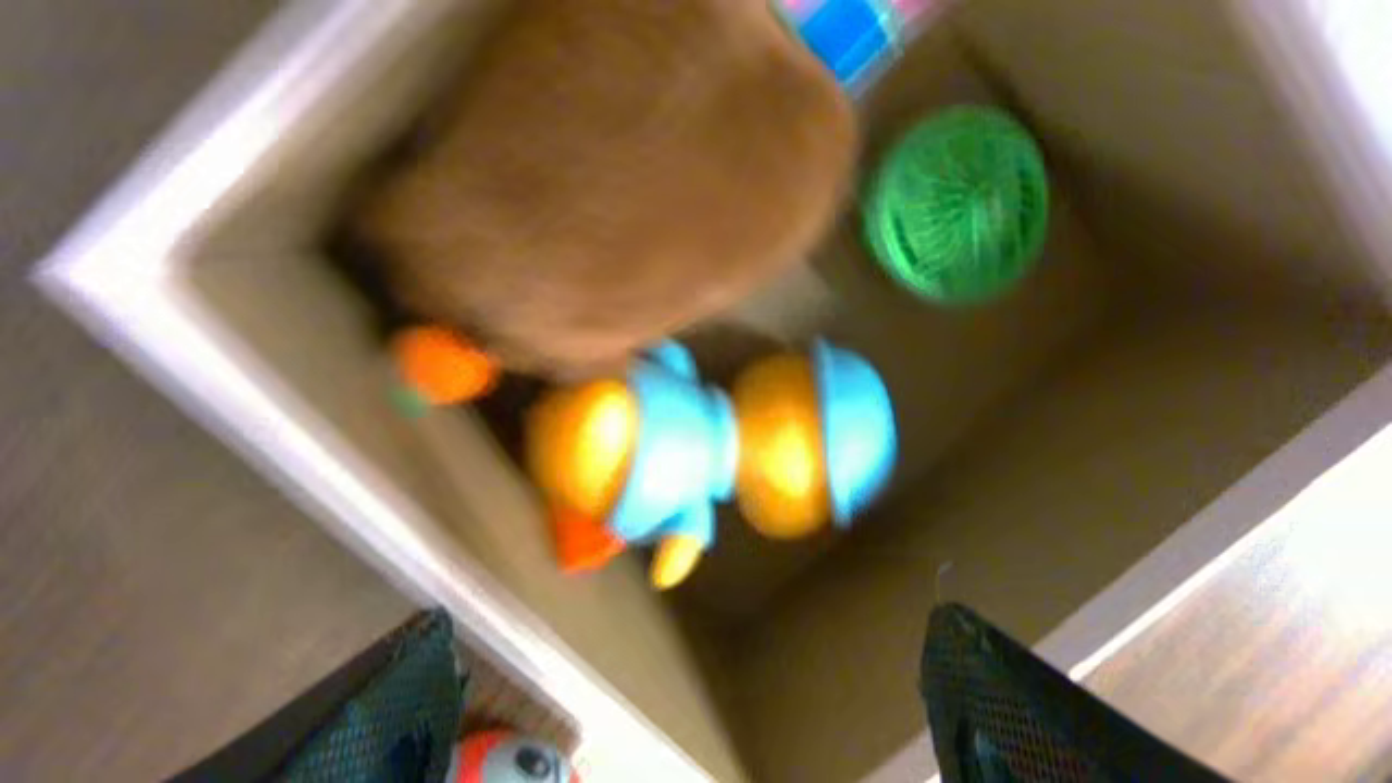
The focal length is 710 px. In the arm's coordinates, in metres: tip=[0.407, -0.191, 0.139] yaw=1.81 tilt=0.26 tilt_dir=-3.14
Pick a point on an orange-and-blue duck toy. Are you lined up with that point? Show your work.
Orange-and-blue duck toy: pixel (649, 446)
Going straight down, the gripper lands at: (674, 450)
Error right in the picture ≈ -0.007 m
Error up in the picture ≈ 0.002 m
Picture right, in the arm's axes = (cos(yaw), sin(yaw)) = (cos(1.81), sin(1.81)) = (-0.237, 0.972)
Picture up, in the arm's axes = (-sin(yaw), cos(yaw)) = (-0.972, -0.237)
Move = error right × picture right + error up × picture up = -0.007 × (-0.237, 0.972) + 0.002 × (-0.972, -0.237) = (0.000, -0.007) m
Goal = tip + move = (0.407, -0.191) + (0.000, -0.007) = (0.407, -0.198) m
Distance to move = √(0.000² + (-0.007)²) = 0.007 m
Lined up (within 0.02 m)? 0.007 < 0.02, so yes
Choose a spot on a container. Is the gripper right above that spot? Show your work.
Container: pixel (1127, 403)
Going straight down, the gripper lands at: (674, 450)
Error right in the picture ≈ 0.130 m
Error up in the picture ≈ 0.010 m
Picture right, in the arm's axes = (cos(yaw), sin(yaw)) = (cos(1.81), sin(1.81)) = (-0.237, 0.972)
Picture up, in the arm's axes = (-sin(yaw), cos(yaw)) = (-0.972, -0.237)
Move = error right × picture right + error up × picture up = 0.130 × (-0.237, 0.972) + 0.010 × (-0.972, -0.237) = (-0.041, 0.124) m
Goal = tip + move = (0.407, -0.191) + (-0.041, 0.124) = (0.366, -0.067) m
Distance to move = √((-0.041)² + 0.124²) = 0.131 m
Lined up (within 0.02 m)? 0.131 ≥ 0.02, so no
